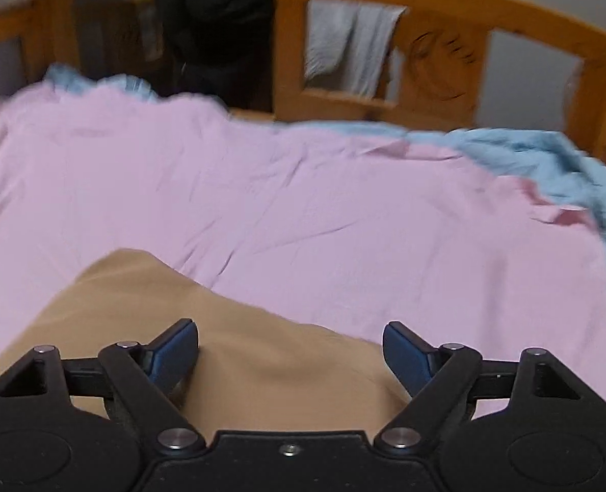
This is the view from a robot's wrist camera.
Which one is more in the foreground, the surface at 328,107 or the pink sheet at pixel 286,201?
the pink sheet at pixel 286,201

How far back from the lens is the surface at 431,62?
46.8 cm

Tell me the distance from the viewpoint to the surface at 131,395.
6.6 cm

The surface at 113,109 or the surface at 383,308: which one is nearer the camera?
the surface at 383,308

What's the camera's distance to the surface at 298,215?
37.7 cm

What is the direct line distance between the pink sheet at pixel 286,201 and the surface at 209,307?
23.5 cm

